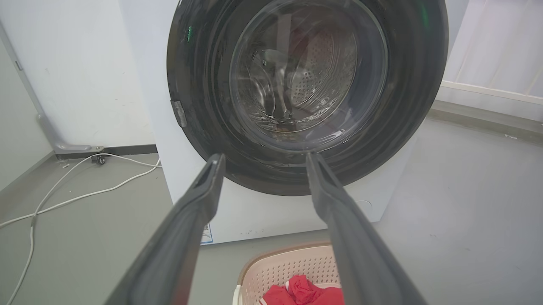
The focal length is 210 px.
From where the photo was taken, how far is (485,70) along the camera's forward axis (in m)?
1.13

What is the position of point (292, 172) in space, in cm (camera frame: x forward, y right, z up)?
(45.4, 4.8, -5.7)

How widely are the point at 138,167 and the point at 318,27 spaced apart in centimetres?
96.5

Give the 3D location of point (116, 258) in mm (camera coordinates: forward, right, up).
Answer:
(571, -440, -321)

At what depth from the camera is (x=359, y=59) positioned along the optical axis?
40.2 centimetres

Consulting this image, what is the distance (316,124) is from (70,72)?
101.5cm

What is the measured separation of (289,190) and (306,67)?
0.26 meters

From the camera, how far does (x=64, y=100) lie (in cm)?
86.0

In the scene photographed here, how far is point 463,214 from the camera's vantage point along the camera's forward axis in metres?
0.69

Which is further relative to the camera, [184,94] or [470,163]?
[470,163]

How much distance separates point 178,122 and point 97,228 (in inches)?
23.55

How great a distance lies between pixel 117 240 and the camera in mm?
621

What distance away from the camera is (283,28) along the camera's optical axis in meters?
0.37

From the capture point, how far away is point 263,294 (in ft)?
1.53

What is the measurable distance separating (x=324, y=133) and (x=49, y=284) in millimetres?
801

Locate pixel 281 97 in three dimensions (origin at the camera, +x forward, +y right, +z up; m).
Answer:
(0.451, 0.022, 0.105)

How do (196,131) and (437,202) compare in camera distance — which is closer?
(196,131)

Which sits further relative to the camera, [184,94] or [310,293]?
[310,293]

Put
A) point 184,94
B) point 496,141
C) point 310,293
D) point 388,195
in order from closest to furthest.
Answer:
point 184,94 < point 310,293 < point 388,195 < point 496,141

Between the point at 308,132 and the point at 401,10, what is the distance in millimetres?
272

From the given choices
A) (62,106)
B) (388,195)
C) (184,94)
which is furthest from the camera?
(62,106)

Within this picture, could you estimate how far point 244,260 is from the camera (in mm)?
570

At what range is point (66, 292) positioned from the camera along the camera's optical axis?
482 millimetres
